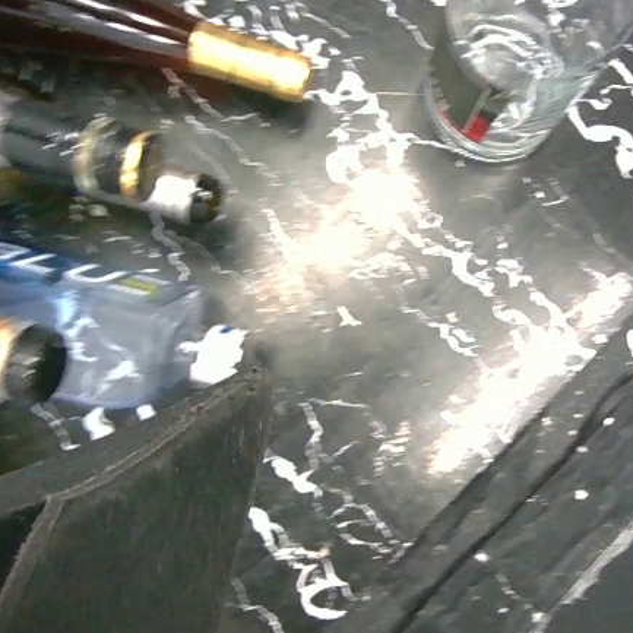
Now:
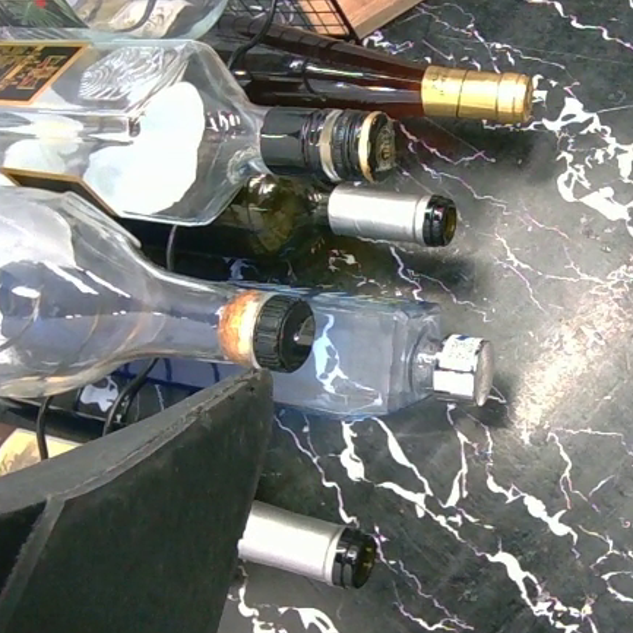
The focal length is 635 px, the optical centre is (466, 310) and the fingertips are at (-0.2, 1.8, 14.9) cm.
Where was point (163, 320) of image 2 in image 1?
out of view
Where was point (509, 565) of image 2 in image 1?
[257, 518]
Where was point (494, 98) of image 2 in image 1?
[272, 75]
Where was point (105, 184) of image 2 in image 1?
out of view
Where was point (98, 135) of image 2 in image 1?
out of view
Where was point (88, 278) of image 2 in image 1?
out of view
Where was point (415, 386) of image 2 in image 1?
[172, 374]
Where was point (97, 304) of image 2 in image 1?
out of view
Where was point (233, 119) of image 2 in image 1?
out of view
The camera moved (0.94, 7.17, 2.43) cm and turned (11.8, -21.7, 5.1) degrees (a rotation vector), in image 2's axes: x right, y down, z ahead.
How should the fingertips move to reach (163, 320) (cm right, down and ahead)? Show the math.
In image 1: out of view, so can't triangulate
Depth by eye ~ 24.3 cm
Right of the camera = (x - centre x) * depth / focal length = (163 - 466) * 24.3 / 635 = -11.6 cm
Down from the camera = (y - centre y) * depth / focal length = (320 - 310) * 24.3 / 635 = 0.4 cm
From the fingertips = (right, down, depth) - fingertips = (-11.6, 0.4, 24.3) - (-0.2, 1.8, 14.9) = (-11.4, -1.4, 9.4) cm
If I closed now, would that point be between the fingertips? no
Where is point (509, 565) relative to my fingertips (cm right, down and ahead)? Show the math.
In image 1: (257, 518)
Lens distortion: small
Without the rotation = (257, 518) rotated by (-11.8, 21.7, -5.1) degrees = (524, 671)
Parallax in y = 671 - 565 = 106 px
Pixels from centre = 671 - 310 = 361 px
Depth = (focal length * move down - pixels from centre * move ahead) / parallax = (635 * 7.17 - 361 * 2.43) / 106 = (4552.95 - 877.23) / 106 = 3675.72 / 106 = 34.7 cm
Right of the camera = (x - centre x) * depth / focal length = (509 - 466) * 34.7 / 635 = 2.3 cm
Down from the camera = (y - centre y) * depth / focal length = (565 - 310) * 34.7 / 635 = 13.9 cm
From the fingertips = (right, down, depth) - fingertips = (2.3, 13.9, 34.7) - (-0.2, 1.8, 14.9) = (2.5, 12.1, 19.8) cm
If I closed now, would that point be between the fingertips? no
